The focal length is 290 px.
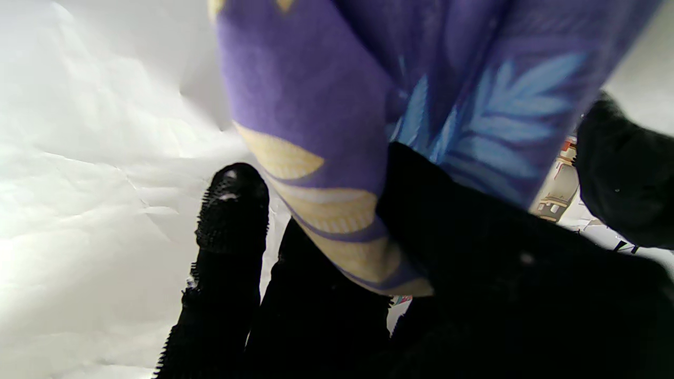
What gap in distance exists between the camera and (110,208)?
58.1 centimetres

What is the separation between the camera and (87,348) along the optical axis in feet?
2.125

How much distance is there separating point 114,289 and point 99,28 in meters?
0.531

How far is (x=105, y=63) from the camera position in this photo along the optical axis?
0.452 m

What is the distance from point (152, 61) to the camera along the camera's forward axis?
0.492m

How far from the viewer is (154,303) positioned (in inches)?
26.96

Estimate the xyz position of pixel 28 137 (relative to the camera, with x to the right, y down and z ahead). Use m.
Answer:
(-0.474, -0.086, 0.443)

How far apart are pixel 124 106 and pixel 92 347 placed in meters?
0.562

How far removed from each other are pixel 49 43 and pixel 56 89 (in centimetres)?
6.7

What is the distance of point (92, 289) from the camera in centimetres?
62.1

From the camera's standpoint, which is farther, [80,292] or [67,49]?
[80,292]

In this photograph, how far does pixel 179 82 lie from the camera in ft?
1.771

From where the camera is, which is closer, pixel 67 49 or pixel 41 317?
pixel 67 49

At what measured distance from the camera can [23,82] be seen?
404mm

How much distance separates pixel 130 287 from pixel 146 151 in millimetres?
323

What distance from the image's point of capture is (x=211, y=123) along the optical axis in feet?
2.067

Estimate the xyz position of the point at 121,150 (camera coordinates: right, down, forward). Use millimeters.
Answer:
(-395, -79, 540)

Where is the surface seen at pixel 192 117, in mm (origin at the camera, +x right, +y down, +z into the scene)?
(-282, -154, 591)

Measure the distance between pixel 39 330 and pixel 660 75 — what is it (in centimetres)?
117.8

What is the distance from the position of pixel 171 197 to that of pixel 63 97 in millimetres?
268

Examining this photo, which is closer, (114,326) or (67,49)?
(67,49)
